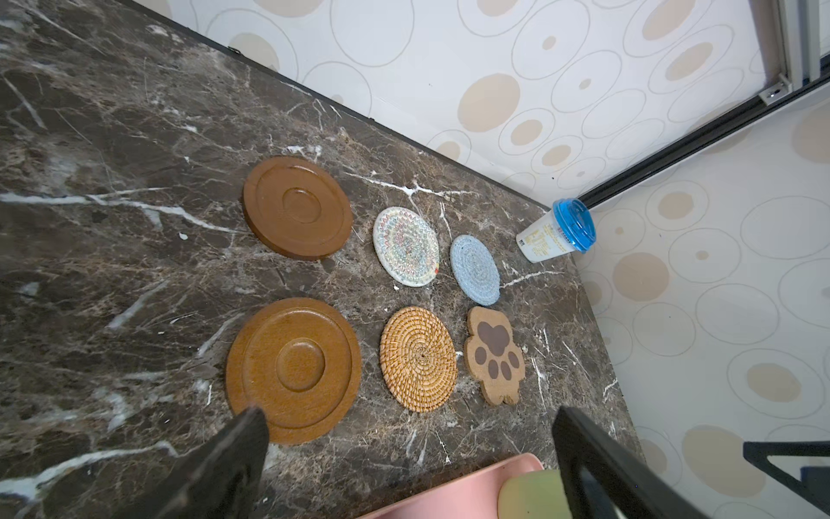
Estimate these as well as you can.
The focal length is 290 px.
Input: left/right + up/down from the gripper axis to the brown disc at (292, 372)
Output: left by 9.8 centimeters, down by 10.0 centimeters
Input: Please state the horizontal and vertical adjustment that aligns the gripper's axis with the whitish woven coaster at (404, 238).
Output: left by 0.5 centimeters, down by 6.0 centimeters
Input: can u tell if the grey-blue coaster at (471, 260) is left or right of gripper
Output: right
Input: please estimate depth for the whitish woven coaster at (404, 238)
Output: 37.9 centimeters
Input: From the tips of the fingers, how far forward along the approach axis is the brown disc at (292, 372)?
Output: 11.8 centimeters
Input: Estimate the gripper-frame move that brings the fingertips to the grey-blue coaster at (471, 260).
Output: right by 9.6 centimeters, down by 11.4 centimeters, forward by 33.6 centimeters
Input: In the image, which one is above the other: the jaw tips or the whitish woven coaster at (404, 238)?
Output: the whitish woven coaster at (404, 238)
